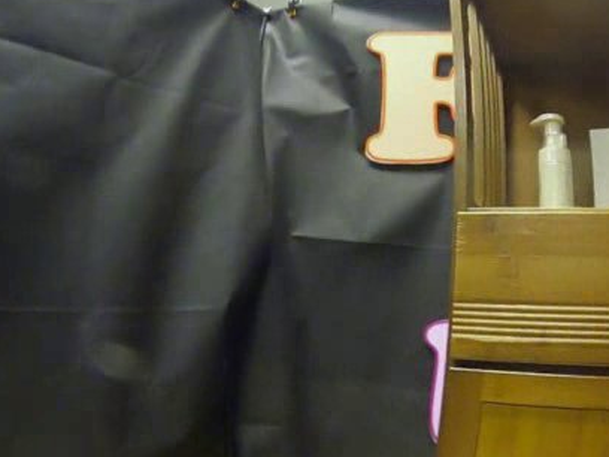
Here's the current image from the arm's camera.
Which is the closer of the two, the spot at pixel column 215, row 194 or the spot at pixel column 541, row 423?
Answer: the spot at pixel column 541, row 423
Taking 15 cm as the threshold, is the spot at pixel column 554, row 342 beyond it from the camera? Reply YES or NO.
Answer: YES
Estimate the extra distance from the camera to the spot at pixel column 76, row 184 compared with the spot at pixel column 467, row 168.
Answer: about 10.1 cm
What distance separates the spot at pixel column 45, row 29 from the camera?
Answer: about 52.2 cm
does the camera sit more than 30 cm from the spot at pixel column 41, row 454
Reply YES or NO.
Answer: YES
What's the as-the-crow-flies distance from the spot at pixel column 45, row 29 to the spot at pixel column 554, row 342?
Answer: about 71.3 cm
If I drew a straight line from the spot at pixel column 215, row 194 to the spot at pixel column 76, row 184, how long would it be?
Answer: about 24.0 cm
